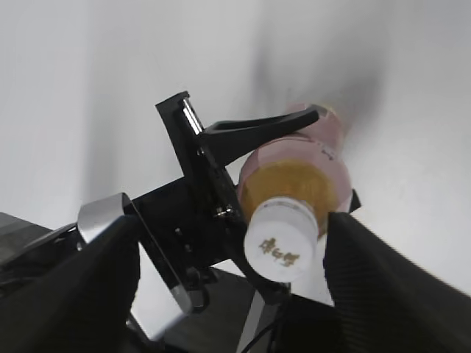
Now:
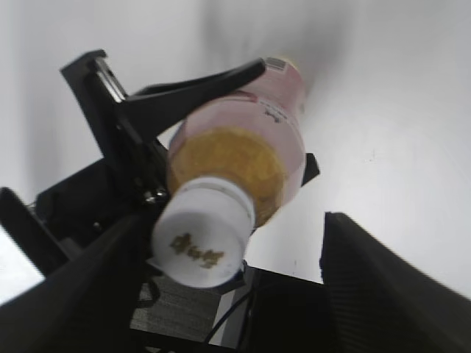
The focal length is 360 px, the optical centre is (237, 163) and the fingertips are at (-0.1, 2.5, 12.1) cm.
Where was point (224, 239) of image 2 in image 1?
[300, 245]
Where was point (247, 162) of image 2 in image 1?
[310, 188]
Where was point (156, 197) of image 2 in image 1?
[225, 212]
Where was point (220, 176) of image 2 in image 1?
[291, 197]
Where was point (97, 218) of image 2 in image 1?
[178, 224]
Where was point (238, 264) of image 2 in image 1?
[310, 264]
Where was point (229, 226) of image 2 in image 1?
[303, 235]
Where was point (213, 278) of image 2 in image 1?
[290, 275]
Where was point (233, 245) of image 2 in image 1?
[306, 250]
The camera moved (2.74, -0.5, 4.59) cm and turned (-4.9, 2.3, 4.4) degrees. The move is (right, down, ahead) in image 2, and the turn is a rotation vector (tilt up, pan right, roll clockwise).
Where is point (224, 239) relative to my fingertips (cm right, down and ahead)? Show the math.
In image 1: (300, 245)
Lens distortion: small
With the camera's turn undone = (300, 245) rotated by (4.9, -2.3, -4.4) degrees = (289, 208)
Parallax in x = 289 - 224 = 65 px
Pixels from centre = 289 - 237 = 52 px
Depth = (focal length * move right - pixels from centre * move ahead) / parallax = (360 * 2.74 - 52 * 4.59) / 65 = (986.4 - 238.68) / 65 = 747.72 / 65 = 11.5 cm
Right of the camera = (x - centre x) * depth / focal length = (224 - 237) * 11.5 / 360 = -0.4 cm
Down from the camera = (y - centre y) * depth / focal length = (239 - 163) * 11.5 / 360 = 2.4 cm
Offset = (right, down, depth) - fingertips = (-0.4, 2.4, 11.5) - (-0.1, 2.5, 12.1) = (-0.3, -0.1, -0.6) cm
Would closing now pinch that exact spot? yes
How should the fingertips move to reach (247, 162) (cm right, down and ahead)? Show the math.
In image 1: (310, 188)
Lens distortion: small
With the camera's turn undone = (310, 188) rotated by (4.9, -2.3, -4.4) degrees = (295, 152)
Parallax in x = 295 - 247 = 48 px
Pixels from centre = 295 - 237 = 58 px
Depth = (focal length * move right - pixels from centre * move ahead) / parallax = (360 * 2.74 - 58 * 4.59) / 48 = (986.4 - 266.22) / 48 = 720.18 / 48 = 15.0 cm
Right of the camera = (x - centre x) * depth / focal length = (247 - 237) * 15.0 / 360 = 0.4 cm
Down from the camera = (y - centre y) * depth / focal length = (162 - 163) * 15.0 / 360 = 0.0 cm
Offset = (right, down, depth) - fingertips = (0.4, 0.0, 15.0) - (-0.1, 2.5, 12.1) = (0.5, -2.5, 2.9) cm
Would closing now pinch that exact spot? no
